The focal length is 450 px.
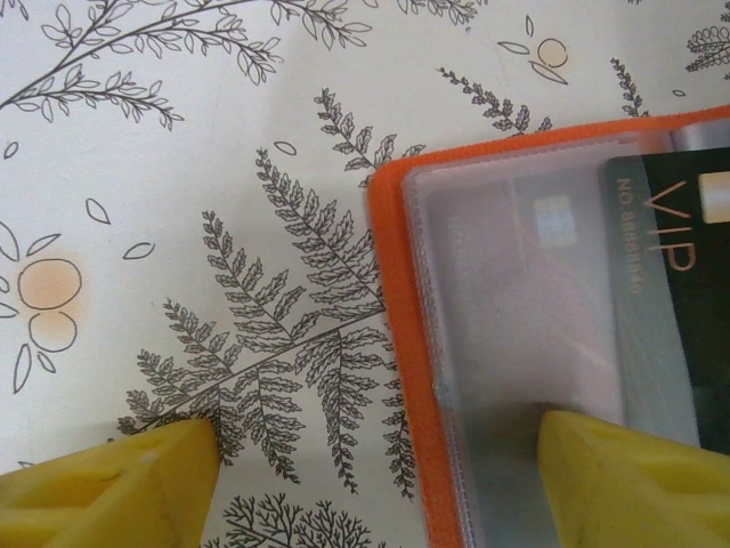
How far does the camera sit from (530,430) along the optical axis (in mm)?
98

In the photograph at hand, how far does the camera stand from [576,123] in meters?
0.11

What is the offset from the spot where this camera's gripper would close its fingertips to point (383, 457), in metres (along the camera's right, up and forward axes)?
(0.002, -0.006, 0.005)

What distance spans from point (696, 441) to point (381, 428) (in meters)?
0.07

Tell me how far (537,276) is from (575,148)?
0.103ft

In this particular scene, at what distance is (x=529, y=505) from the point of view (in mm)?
98

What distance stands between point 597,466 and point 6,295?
11.8 cm

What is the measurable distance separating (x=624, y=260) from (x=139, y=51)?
0.12m

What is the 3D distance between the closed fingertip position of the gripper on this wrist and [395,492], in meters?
0.01

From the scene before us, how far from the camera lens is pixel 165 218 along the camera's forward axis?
3.80 inches

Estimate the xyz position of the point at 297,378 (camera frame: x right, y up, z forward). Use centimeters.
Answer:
(-1.6, -2.3, 9.8)

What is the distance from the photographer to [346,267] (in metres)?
0.10

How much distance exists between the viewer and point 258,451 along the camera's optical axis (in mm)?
96

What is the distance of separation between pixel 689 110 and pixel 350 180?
0.284 ft

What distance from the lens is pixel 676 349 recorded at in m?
0.10

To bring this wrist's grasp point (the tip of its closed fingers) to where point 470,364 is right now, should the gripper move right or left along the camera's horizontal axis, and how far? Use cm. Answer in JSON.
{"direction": "right", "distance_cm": 2.1}

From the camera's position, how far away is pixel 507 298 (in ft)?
0.32

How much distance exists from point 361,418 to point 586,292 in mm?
58

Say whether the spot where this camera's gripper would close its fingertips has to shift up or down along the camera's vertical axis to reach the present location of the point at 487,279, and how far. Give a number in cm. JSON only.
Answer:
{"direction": "up", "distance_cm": 3.3}

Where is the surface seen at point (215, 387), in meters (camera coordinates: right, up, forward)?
(-0.033, -0.024, 0.096)

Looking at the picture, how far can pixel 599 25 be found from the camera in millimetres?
108

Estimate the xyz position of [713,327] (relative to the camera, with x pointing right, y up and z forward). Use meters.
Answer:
(0.077, -0.012, 0.098)
